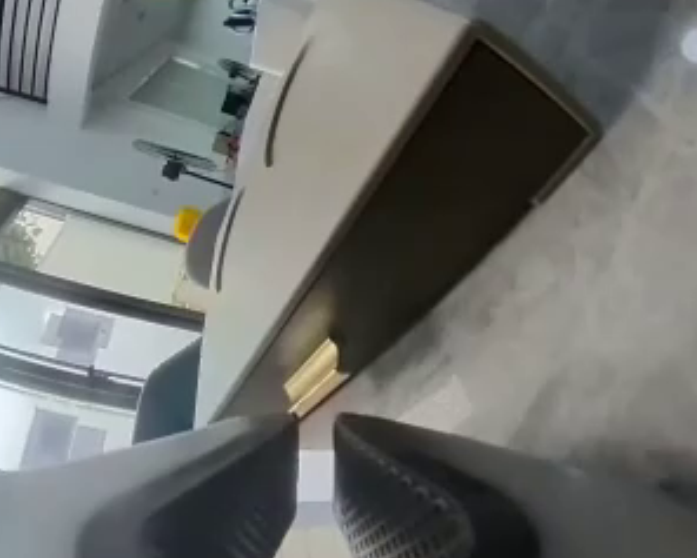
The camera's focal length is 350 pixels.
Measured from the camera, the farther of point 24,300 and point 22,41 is point 22,41.
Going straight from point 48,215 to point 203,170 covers 1.68 meters.
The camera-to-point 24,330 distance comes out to 2.10 meters.
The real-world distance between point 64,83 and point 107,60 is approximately 0.85 meters.
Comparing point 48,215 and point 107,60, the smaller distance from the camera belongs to point 48,215.
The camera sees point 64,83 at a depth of 2.98 meters.
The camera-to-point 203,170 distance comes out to 3.24 meters.
